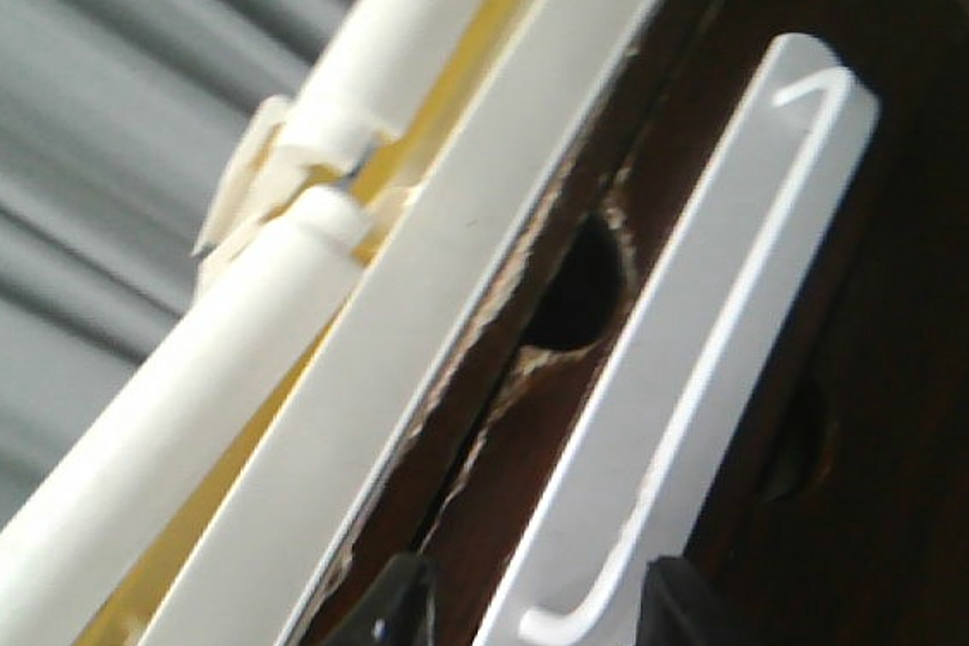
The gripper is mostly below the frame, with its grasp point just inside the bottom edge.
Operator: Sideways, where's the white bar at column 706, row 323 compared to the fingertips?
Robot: 45 mm to the right
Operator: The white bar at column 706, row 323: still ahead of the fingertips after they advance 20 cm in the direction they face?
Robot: No
